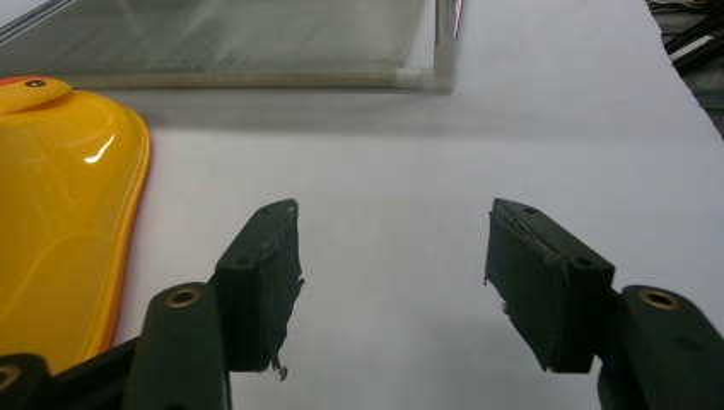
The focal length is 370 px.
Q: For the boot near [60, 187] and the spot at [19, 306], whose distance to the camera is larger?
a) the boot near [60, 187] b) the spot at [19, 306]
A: a
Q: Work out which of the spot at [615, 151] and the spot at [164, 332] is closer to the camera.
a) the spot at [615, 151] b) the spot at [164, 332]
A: b
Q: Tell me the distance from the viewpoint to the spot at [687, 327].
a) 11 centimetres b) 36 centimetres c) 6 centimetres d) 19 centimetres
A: c
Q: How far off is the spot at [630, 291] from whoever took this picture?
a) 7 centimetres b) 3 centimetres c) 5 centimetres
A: a
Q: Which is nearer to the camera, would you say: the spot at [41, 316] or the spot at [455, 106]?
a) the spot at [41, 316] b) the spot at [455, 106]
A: a
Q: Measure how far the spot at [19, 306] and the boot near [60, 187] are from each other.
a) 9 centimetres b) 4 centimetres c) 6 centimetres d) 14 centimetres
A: c
